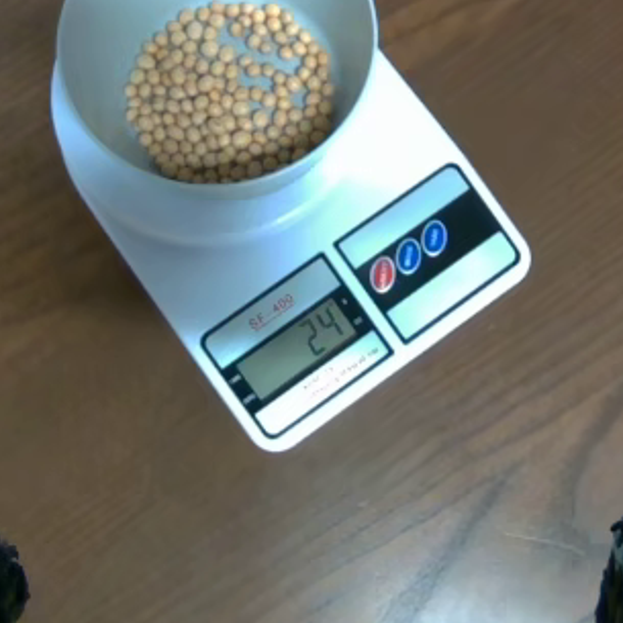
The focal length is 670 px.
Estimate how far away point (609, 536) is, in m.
0.30
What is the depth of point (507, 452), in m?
0.30
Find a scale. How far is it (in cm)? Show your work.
Pixel: (340, 266)
Opposite edges: (140, 280), (410, 89)
Size in pixels = sqrt((410 - 140)**2 + (280 - 89)**2) = 331 px
True size ~ 15.1 cm
Distance from the camera = focal length * true size / size in pixels = 670 * 15.1 / 331 = 30.6 cm
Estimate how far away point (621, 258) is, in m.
0.32
